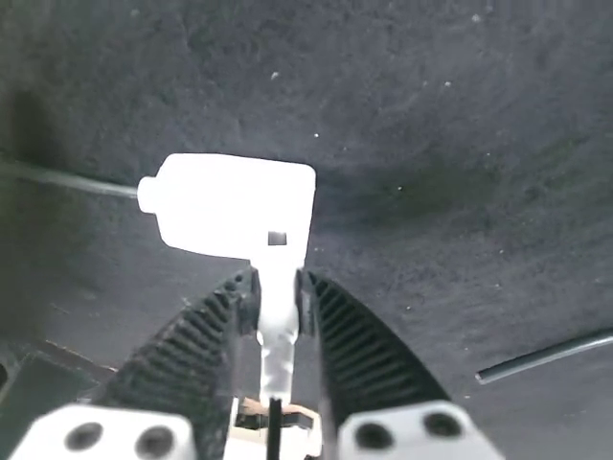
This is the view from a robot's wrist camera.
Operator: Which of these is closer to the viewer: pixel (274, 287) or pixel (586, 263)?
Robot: pixel (274, 287)
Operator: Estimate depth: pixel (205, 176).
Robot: 13.2 centimeters
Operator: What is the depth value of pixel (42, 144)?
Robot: 14.3 centimeters
